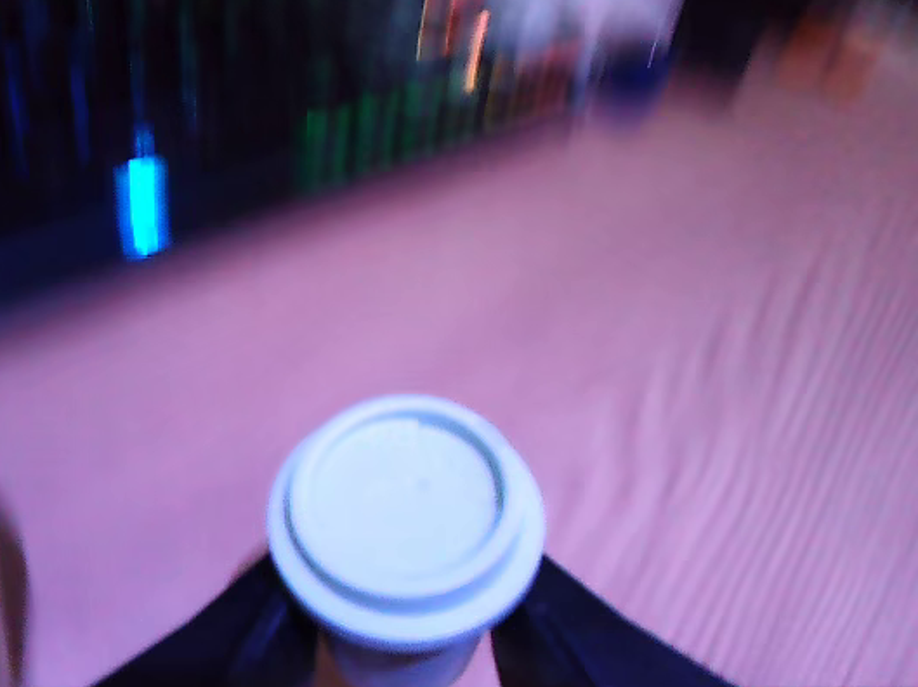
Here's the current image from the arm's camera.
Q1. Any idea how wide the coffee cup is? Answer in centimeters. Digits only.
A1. 3.3

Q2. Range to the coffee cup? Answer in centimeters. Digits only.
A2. 9.5

